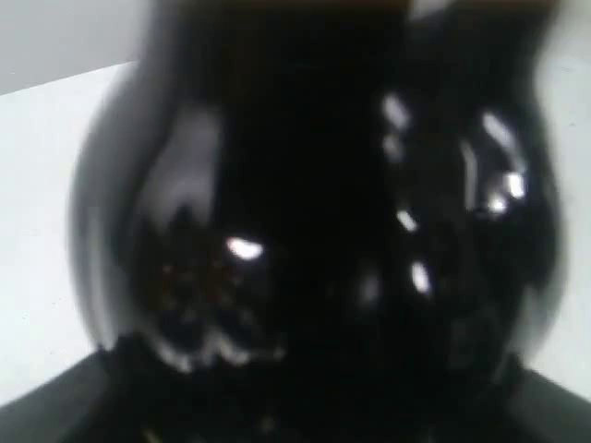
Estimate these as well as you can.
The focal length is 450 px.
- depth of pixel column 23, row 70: 44cm
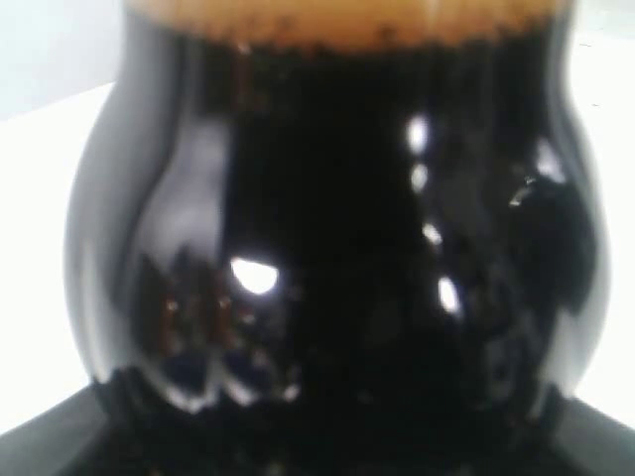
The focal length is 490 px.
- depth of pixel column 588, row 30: 61cm
